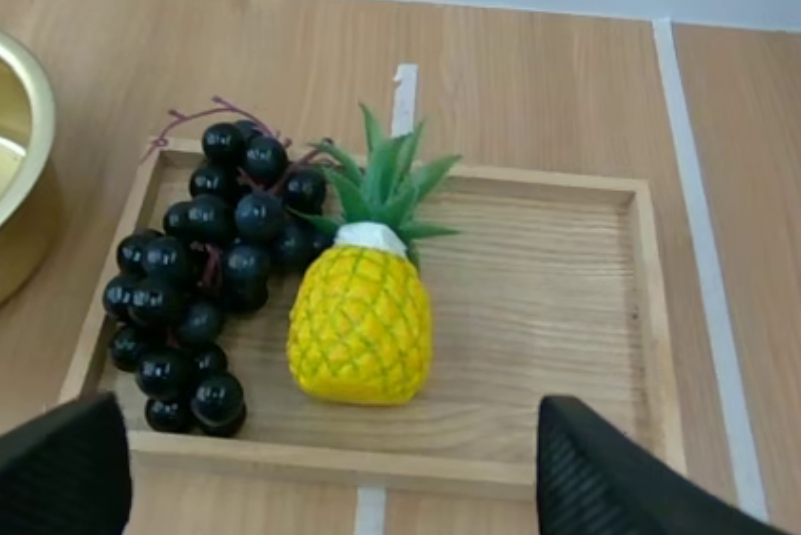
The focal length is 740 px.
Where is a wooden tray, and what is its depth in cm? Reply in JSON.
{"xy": [548, 292], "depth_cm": 36.2}
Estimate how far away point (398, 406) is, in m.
0.33
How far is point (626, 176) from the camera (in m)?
0.41
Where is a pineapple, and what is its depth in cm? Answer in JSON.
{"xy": [362, 317], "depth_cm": 28.6}
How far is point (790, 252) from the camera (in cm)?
39.3
